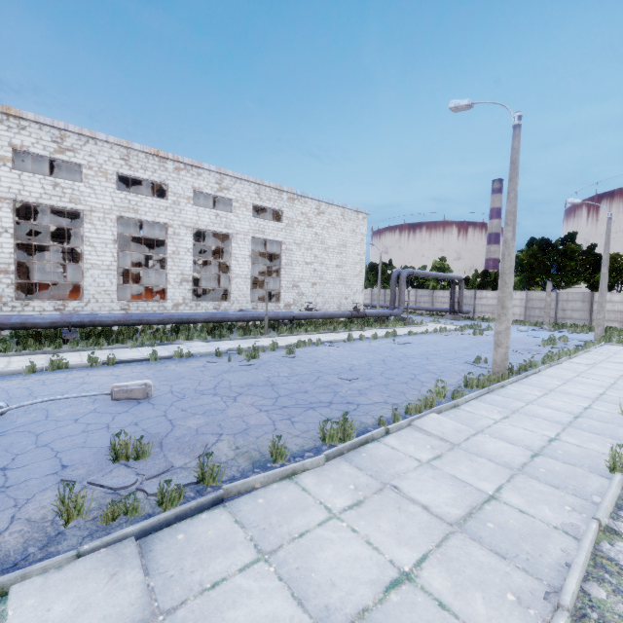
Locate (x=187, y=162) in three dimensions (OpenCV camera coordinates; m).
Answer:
(-8.26, -9.94, 20.72)

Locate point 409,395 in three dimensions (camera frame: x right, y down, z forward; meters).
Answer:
(2.67, 2.30, 8.52)

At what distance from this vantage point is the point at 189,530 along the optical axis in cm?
352

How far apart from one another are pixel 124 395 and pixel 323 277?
23176mm

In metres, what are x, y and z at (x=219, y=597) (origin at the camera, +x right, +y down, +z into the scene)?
(-0.81, 2.53, 2.76)

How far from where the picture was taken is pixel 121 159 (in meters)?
18.6

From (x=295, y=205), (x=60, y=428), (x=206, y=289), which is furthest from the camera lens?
(x=206, y=289)

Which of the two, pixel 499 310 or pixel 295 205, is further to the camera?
pixel 295 205

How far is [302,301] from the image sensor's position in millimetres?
27875

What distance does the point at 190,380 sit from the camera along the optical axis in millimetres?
9266

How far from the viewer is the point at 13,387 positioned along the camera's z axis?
8047 millimetres

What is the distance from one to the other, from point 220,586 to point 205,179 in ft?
76.3

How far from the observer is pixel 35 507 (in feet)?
12.4

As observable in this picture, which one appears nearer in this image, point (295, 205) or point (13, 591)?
point (13, 591)

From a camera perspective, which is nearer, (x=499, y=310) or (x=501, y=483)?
(x=501, y=483)

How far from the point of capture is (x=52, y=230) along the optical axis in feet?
98.6

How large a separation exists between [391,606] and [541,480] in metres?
3.43

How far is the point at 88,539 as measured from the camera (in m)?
3.33

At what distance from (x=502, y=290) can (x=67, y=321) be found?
58.8 ft

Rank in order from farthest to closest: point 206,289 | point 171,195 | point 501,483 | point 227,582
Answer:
point 206,289
point 171,195
point 501,483
point 227,582

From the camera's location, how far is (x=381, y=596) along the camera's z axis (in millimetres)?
2820

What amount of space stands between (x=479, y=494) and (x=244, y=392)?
18.8ft

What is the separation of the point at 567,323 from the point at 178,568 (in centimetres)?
4076
